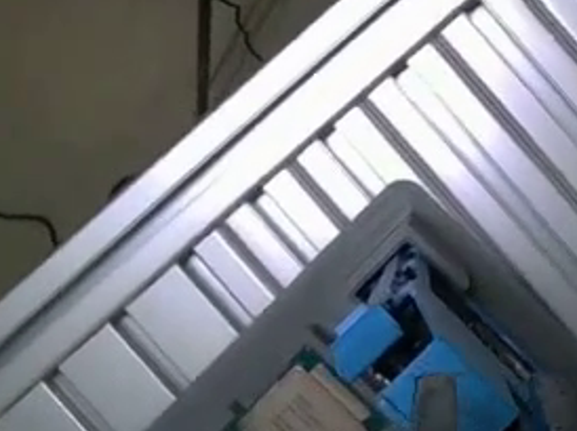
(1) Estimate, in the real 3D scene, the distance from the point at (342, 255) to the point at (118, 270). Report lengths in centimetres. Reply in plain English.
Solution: distance from the point at (342, 255) to the point at (118, 270) is roughly 9.7 cm
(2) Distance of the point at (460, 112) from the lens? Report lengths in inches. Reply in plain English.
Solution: Relative to the camera, the point at (460, 112) sits at a depth of 13.3 in.
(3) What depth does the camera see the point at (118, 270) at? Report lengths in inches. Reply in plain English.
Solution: Seen from the camera, the point at (118, 270) lies at a depth of 14.6 in.
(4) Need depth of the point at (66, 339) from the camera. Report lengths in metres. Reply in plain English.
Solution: The point at (66, 339) has a depth from the camera of 0.377 m.
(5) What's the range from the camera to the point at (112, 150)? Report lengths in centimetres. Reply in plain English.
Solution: The estimated depth of the point at (112, 150) from the camera is 127.8 cm.
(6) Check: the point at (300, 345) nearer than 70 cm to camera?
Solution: yes
